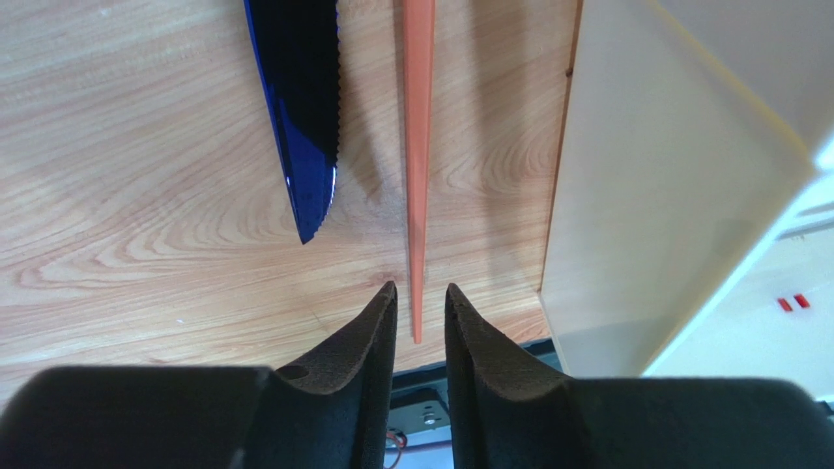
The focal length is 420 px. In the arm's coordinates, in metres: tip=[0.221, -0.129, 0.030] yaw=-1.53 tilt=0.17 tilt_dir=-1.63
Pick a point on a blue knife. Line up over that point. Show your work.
Blue knife: at (290, 23)
Spot straight below the gripper: (411, 242)
Gap right in the image ~ -0.027 m
Gap up in the image ~ 0.085 m
Image right, in the arm's axes = (cos(yaw), sin(yaw)) = (cos(-1.53), sin(-1.53)) = (0.041, -0.999)
Image up, in the arm's axes = (-sin(yaw), cos(yaw)) = (0.999, 0.041)
Move = gap right * image right + gap up * image up = -0.027 * (0.041, -0.999) + 0.085 * (0.999, 0.041) = (0.084, 0.030) m
Target = tip + move = (0.221, -0.129) + (0.084, 0.030) = (0.305, -0.099) m
Length of the move = sqrt(0.084**2 + 0.030**2) = 0.089 m
Already lined up (within 0.02 m)? 0.089 >= 0.02, so no
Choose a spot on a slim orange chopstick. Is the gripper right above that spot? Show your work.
Slim orange chopstick: at (421, 75)
Spot straight below the gripper: (411, 242)
Gap right in the image ~ 0.003 m
Gap up in the image ~ 0.071 m
Image right, in the arm's axes = (cos(yaw), sin(yaw)) = (cos(-1.53), sin(-1.53)) = (0.041, -0.999)
Image up, in the arm's axes = (-sin(yaw), cos(yaw)) = (0.999, 0.041)
Move = gap right * image right + gap up * image up = 0.003 * (0.041, -0.999) + 0.071 * (0.999, 0.041) = (0.071, 0.000) m
Target = tip + move = (0.221, -0.129) + (0.071, 0.000) = (0.292, -0.129) m
Length of the move = sqrt(0.071**2 + 0.000**2) = 0.071 m
Lined up (within 0.02 m)? 0.071 >= 0.02, so no
